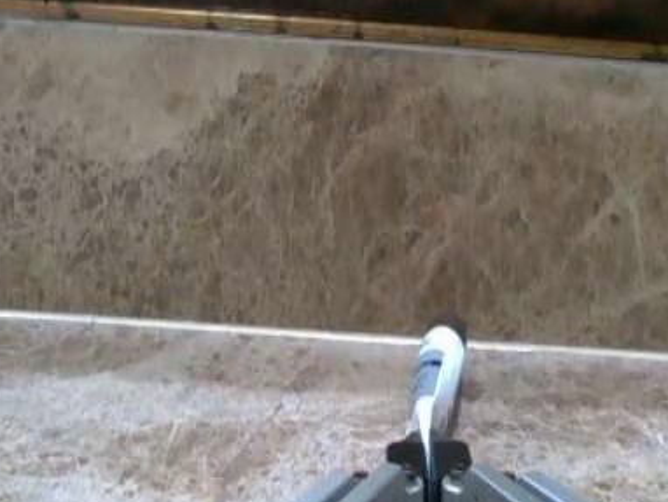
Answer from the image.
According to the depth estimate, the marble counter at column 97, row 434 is 25.7 cm from the camera.
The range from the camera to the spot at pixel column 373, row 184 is 30.5 cm.
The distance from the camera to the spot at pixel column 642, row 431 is 25.5 cm.
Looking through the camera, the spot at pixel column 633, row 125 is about 28.3 cm away.
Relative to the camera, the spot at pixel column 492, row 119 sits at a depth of 29.1 cm.
